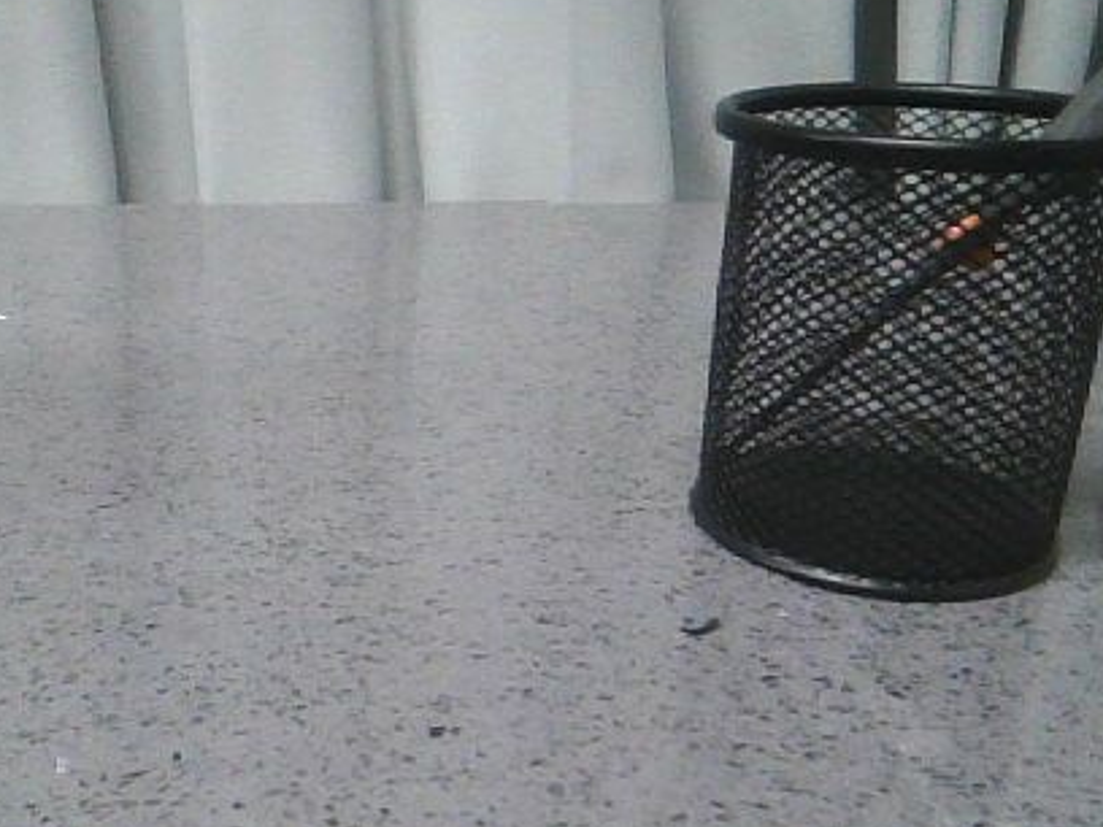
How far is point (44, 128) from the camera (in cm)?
65.6
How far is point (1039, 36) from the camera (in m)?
0.67
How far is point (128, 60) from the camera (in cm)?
69.4
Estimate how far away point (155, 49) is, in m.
0.69
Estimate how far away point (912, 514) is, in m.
0.28
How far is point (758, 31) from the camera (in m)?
0.68
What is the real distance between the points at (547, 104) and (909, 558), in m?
0.42
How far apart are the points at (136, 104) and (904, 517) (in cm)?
53.1
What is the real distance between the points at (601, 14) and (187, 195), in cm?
23.1
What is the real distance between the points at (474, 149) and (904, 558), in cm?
43.1
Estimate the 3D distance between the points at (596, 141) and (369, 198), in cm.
11.7
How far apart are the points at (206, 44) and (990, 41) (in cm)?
39.0
